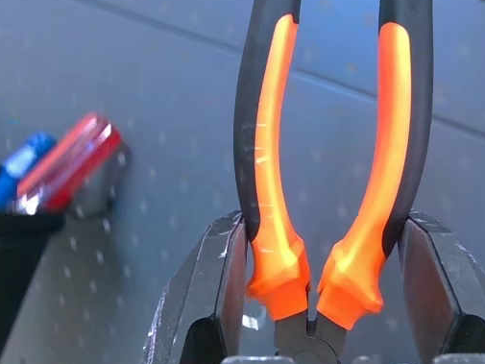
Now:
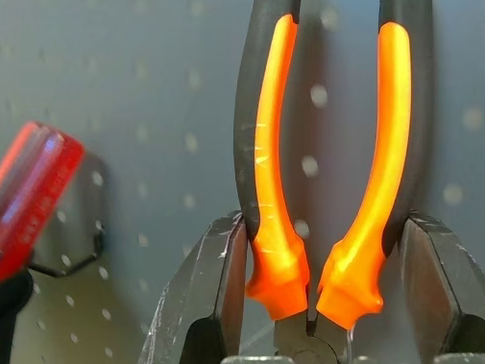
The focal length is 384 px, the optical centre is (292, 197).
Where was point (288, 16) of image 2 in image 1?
moved
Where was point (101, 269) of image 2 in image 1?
[105, 223]
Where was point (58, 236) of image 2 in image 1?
[78, 194]
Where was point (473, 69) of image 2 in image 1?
[367, 146]
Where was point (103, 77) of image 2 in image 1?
[145, 95]
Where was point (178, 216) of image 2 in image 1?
[174, 196]
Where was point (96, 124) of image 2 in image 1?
[131, 123]
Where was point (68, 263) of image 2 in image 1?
[81, 214]
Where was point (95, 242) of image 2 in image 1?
[107, 204]
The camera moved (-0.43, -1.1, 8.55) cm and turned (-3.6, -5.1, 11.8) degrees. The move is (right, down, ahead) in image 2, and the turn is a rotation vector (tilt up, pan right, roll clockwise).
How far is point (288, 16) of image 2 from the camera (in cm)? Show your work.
Same point in image 1: it moved, so can't triangulate
Depth ≈ 11.4 cm
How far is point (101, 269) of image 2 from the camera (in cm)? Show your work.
Same point in image 1: (105, 223)
Lens distortion: small
With the camera's turn undone = (105, 223) rotated by (3.6, 5.1, -11.8) degrees = (153, 231)
Shift in x = 153 - 101 = 52 px
Pixels from centre = 153 - 292 = -139 px
Depth = (focal length * move right - pixels from centre * move ahead) / shift = (384 * (-0.43) - (-139) * 8.55) / 52 = (-165.12 - (-1188.45)) / 52 = 1023.33 / 52 = 19.7 cm
